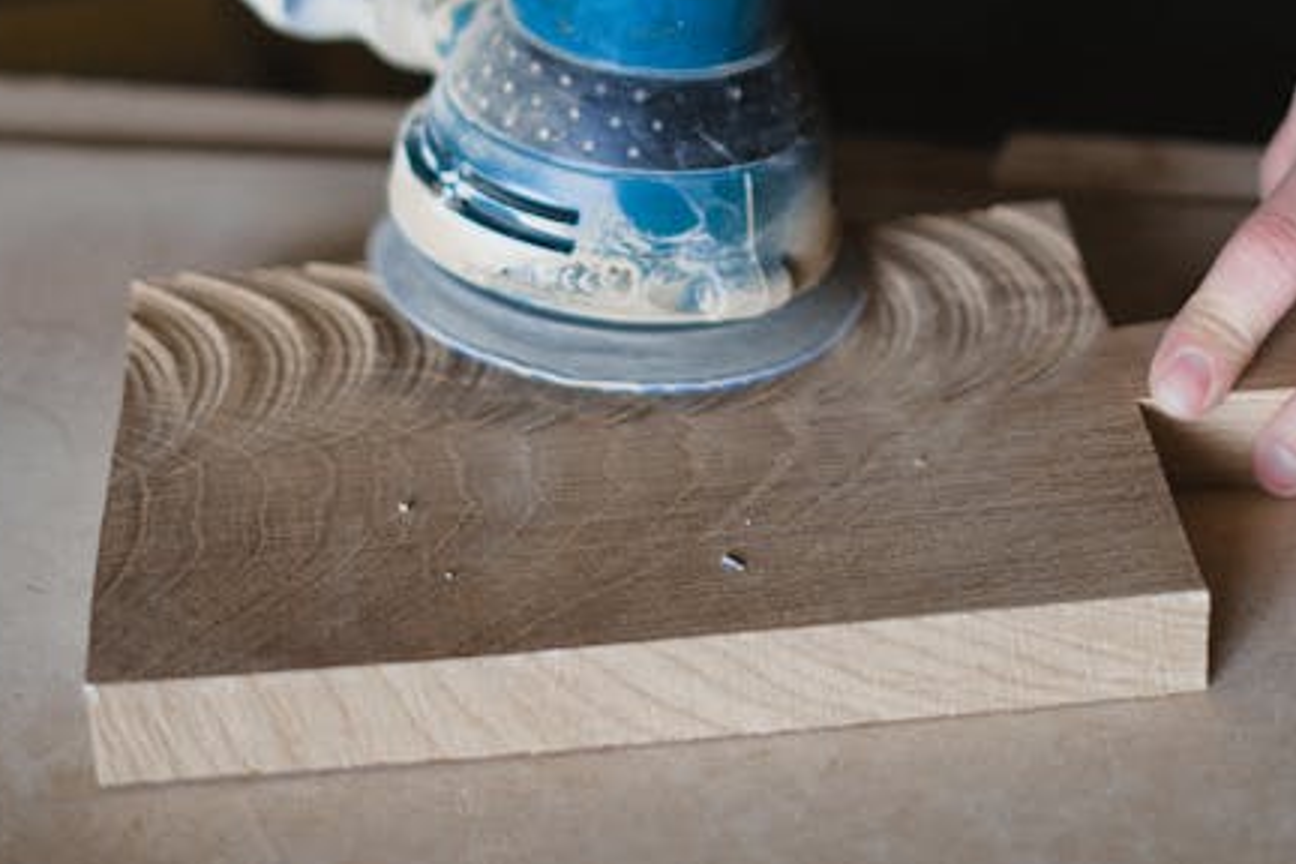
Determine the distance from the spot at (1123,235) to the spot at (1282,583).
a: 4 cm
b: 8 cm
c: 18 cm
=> c
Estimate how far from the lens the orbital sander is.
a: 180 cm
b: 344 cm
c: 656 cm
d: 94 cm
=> d
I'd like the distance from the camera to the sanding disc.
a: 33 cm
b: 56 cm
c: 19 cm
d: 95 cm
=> d
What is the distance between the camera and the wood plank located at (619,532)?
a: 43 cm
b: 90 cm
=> b
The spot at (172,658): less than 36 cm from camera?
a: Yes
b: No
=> b
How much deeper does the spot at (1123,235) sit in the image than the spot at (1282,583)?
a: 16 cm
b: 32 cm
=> a
